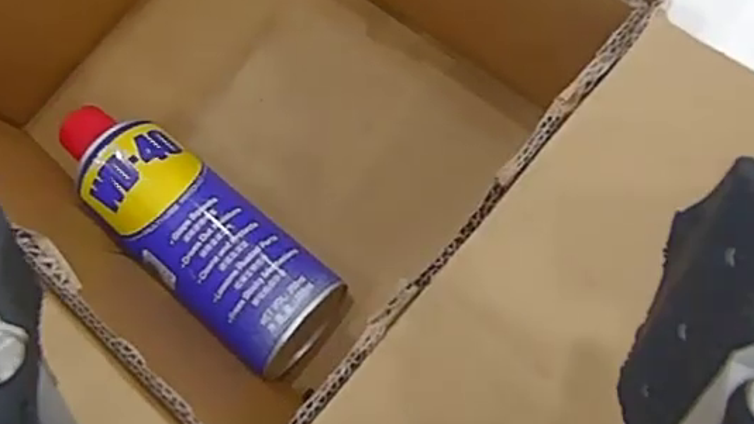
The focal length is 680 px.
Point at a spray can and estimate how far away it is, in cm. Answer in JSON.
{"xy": [227, 262], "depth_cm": 34.6}
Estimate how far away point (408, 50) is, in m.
0.430
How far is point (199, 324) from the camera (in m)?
0.357
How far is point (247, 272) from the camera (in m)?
0.343
